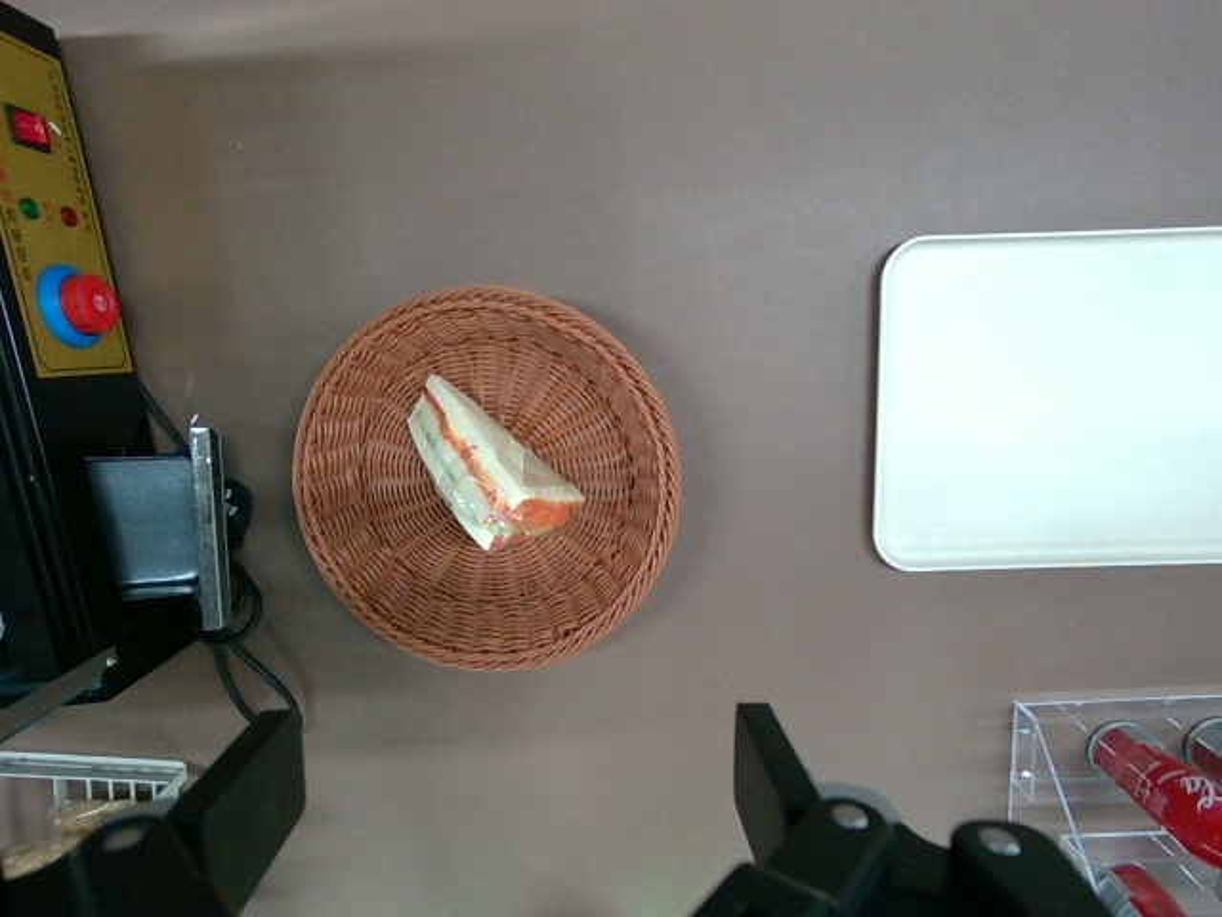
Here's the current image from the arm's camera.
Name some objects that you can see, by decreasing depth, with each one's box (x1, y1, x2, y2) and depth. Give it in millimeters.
1. white plastic basket: [0, 753, 187, 810], 662 mm
2. clear plastic bin: [1008, 693, 1222, 917], 655 mm
3. wicker basket: [294, 287, 682, 669], 606 mm
4. white tray: [874, 227, 1222, 569], 590 mm
5. black control box: [0, 4, 195, 705], 518 mm
6. wrapped sandwich: [409, 374, 584, 550], 487 mm

